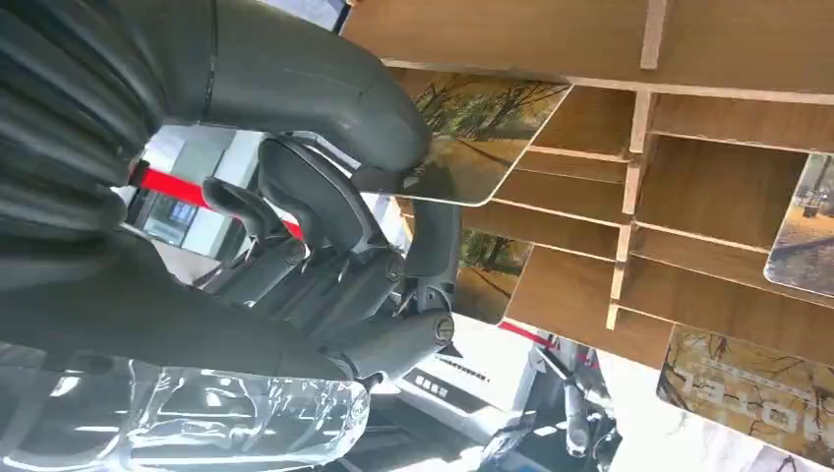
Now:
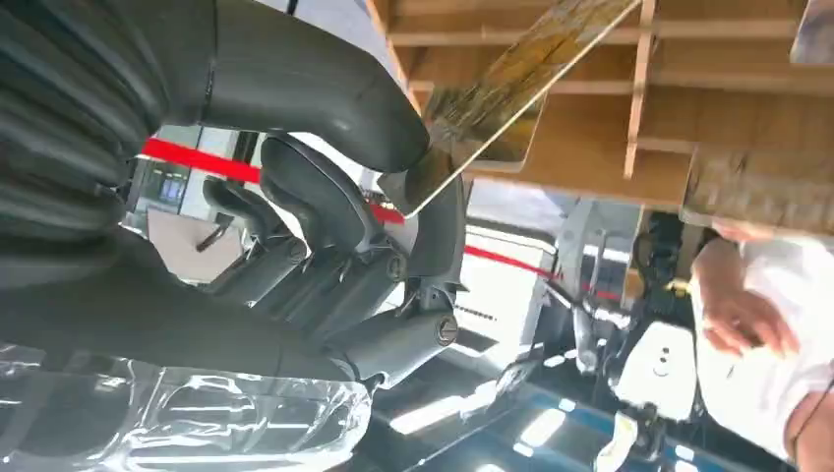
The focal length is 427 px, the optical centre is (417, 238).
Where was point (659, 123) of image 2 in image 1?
[641, 293]
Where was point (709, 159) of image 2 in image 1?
[687, 341]
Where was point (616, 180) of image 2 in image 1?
[598, 330]
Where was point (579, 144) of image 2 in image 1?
[566, 285]
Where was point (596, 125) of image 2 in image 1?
[584, 269]
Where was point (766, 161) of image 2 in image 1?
[743, 355]
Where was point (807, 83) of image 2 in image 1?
[782, 293]
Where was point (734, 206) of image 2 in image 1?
[707, 399]
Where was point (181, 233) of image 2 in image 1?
[183, 265]
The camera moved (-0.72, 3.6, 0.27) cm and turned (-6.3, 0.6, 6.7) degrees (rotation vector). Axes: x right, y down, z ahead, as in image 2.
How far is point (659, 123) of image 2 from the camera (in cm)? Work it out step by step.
Match in image 1: (641, 293)
Lens distortion: small
Without the rotation = (641, 293) rotated by (6.3, -0.6, -6.7) degrees = (636, 220)
Shift in y = 220 - 123 = 97 px
Pixels from centre = 220 - 238 = -18 px
Depth = (focal length × move down - pixels from centre × move ahead) / shift = (427 × 3.6 - (-18) × 0.27) / 97 = (1537.2 - (-4.86)) / 97 = 1542.06 / 97 = 15.9 cm
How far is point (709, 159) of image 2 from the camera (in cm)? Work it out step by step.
Match in image 1: (687, 341)
Lens distortion: small
Without the rotation = (687, 341) rotated by (6.3, -0.6, -6.7) degrees = (684, 261)
Shift in y = 261 - 159 = 102 px
Pixels from centre = 261 - 238 = 23 px
Depth = (focal length × move down - pixels from centre × move ahead) / shift = (427 × 3.6 - 23 × 0.27) / 102 = (1537.2 - 6.21) / 102 = 1530.99 / 102 = 15.0 cm
